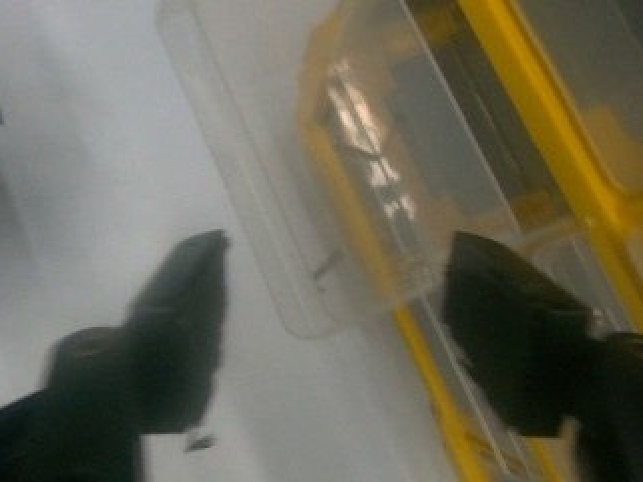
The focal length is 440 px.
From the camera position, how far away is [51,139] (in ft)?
1.00

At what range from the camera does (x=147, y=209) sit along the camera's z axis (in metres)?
0.31

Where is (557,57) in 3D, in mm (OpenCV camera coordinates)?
(67, -52, 128)

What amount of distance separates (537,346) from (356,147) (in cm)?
19.4

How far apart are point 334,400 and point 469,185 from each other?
0.662 feet

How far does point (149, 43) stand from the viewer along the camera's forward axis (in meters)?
0.33

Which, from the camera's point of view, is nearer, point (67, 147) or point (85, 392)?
point (85, 392)

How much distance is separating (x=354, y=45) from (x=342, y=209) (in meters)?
0.13

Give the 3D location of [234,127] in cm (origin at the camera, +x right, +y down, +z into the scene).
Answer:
(-2.6, -3.4, 13.0)

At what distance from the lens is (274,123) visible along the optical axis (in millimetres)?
339

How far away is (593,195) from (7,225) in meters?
0.34

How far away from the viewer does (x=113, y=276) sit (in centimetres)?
29.9

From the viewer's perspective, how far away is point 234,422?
0.980ft

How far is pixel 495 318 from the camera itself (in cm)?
8.0

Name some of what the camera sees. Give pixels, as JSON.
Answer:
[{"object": "clear drawer", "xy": [270, 181]}]

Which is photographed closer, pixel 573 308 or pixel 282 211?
pixel 573 308

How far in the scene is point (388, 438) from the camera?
1.037 ft

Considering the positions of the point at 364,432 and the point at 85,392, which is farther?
the point at 364,432
